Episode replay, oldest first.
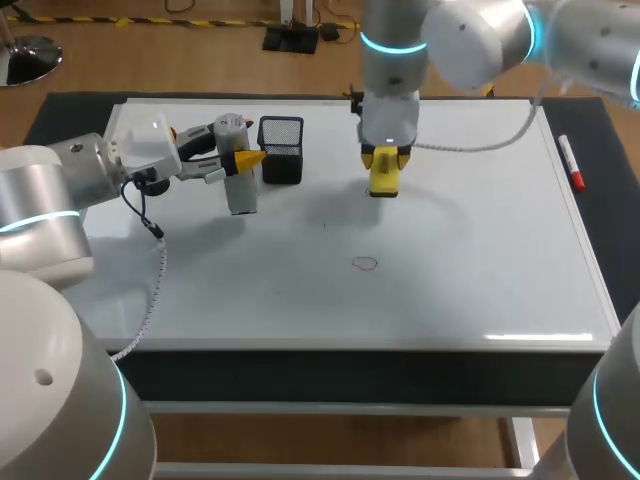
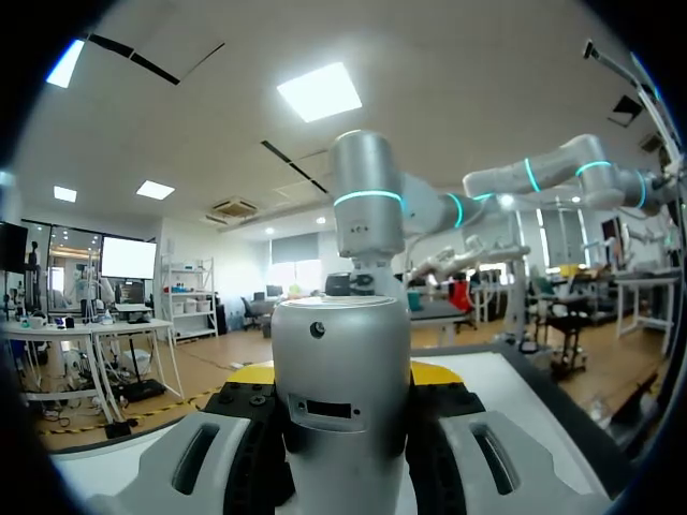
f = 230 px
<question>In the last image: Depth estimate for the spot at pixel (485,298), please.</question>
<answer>The spot at pixel (485,298) sits about 13.5 ft away.</answer>
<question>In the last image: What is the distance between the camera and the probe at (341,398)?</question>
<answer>Maybe 0.2 ft.</answer>
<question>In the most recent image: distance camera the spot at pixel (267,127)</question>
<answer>The depth is 6.4 ft.</answer>
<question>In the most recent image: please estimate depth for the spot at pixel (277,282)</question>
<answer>It's about 17.7 ft away.</answer>
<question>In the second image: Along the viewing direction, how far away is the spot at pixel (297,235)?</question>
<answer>The spot at pixel (297,235) sits about 17.7 ft away.</answer>
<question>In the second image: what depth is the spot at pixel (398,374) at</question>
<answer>0.2 ft from the camera.</answer>
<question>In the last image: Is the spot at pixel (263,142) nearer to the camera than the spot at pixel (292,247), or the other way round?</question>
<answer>The spot at pixel (263,142) is closer.</answer>
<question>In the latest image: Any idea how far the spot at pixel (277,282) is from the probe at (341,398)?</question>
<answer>Roughly 18.5 ft in a straight line.</answer>
